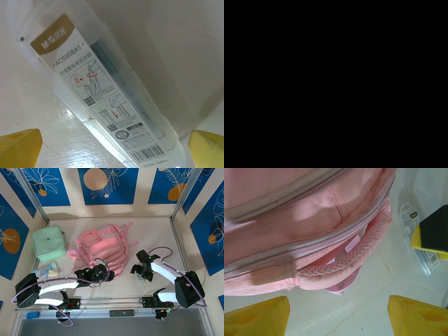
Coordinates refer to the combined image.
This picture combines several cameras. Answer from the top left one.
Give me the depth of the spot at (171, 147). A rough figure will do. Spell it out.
ninety-four millimetres
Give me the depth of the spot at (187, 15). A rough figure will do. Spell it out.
seventy millimetres
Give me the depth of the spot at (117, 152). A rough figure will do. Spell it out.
one hundred two millimetres
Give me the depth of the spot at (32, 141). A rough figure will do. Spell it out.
eighty-six millimetres
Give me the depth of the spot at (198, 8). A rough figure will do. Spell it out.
sixty-eight millimetres
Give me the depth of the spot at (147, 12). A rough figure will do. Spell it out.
seventy-two millimetres
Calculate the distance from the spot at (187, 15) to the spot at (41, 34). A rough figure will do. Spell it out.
sixty-nine millimetres
